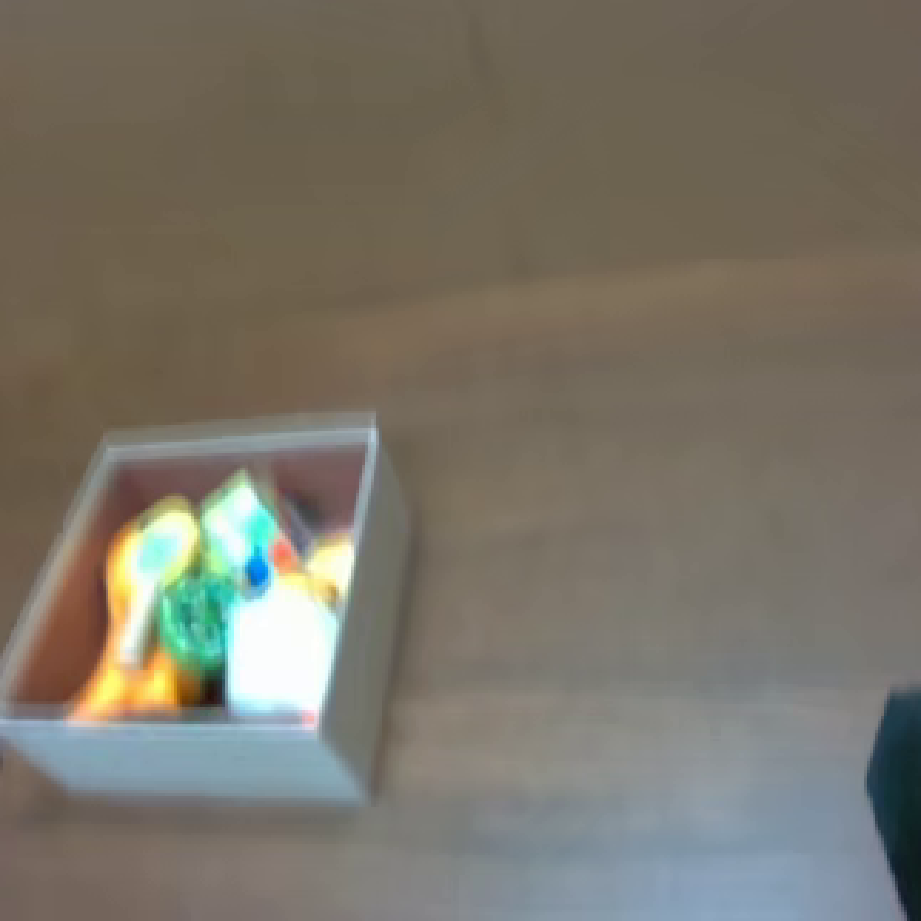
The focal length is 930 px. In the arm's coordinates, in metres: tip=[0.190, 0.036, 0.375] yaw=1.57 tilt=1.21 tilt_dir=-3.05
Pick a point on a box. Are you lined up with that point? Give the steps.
Box: pixel (195, 754)
Spot straight below the gripper: below the picture
Offset right in the picture: about -0.202 m
Offset up in the picture: about 0.160 m
Picture right, in the arm's axes = (cos(yaw), sin(yaw)) = (cos(1.57), sin(1.57)) = (0.001, 1.000)
Picture up, in the arm's axes = (-sin(yaw), cos(yaw)) = (-1.000, 0.001)
Move = offset right * picture right + offset up * picture up = -0.202 * (0.001, 1.000) + 0.160 * (-1.000, 0.001) = (-0.160, -0.202) m
Goal = tip + move = (0.190, 0.036) + (-0.160, -0.202) = (0.030, -0.166) m
Length of the move = sqrt((-0.160)^2 + (-0.202)^2) = 0.258 m
Lined up (within 0.02 m)? 0.258 >= 0.02, so no
